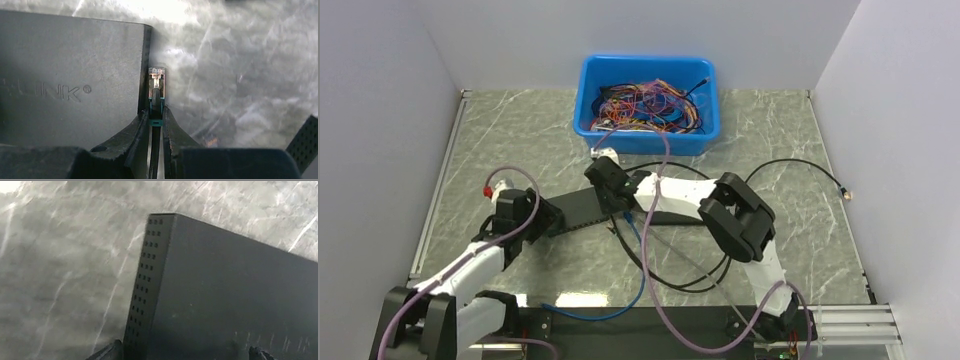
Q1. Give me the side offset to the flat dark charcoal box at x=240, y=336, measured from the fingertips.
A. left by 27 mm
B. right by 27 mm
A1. B.

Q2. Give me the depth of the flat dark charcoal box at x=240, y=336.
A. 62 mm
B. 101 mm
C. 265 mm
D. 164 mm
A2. D.

